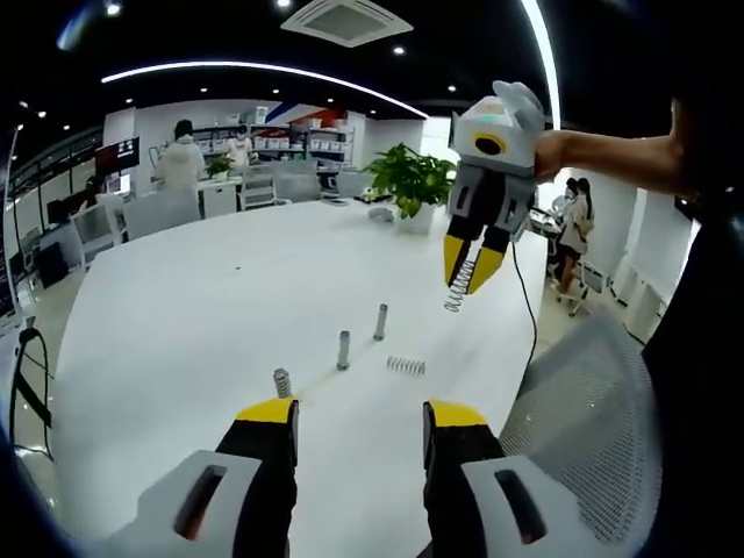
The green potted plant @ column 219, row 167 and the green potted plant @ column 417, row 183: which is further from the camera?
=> the green potted plant @ column 219, row 167
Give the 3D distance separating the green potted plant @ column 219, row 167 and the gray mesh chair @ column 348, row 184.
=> 259.7 cm
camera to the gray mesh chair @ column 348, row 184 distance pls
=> 149.8 cm
